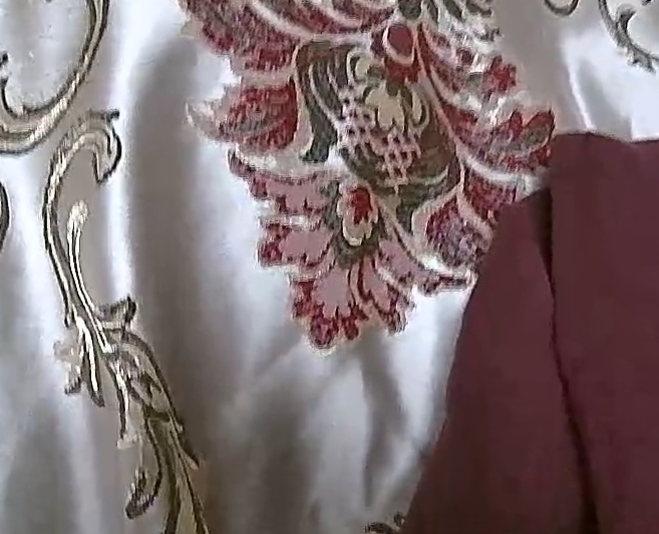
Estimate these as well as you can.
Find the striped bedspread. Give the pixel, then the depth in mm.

not found

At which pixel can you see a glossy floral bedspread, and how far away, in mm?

(48,268), 199 mm

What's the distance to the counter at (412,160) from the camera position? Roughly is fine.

no counter in view

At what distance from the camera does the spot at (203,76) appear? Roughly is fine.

234 mm

